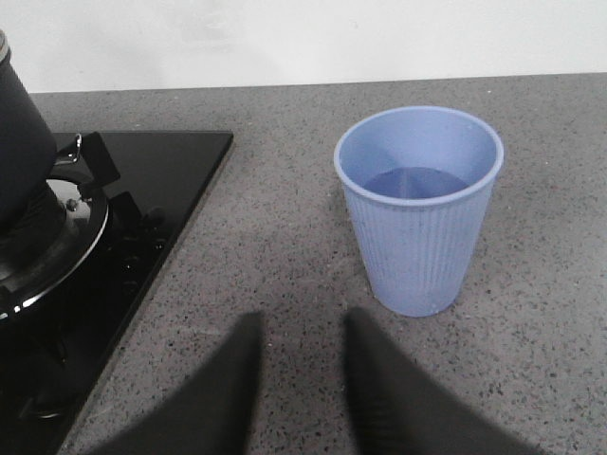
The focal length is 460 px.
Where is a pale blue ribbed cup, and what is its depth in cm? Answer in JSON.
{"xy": [415, 220], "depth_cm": 21.4}
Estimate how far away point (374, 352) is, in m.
0.112
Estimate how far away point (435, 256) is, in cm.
23.7
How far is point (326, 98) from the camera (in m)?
0.503
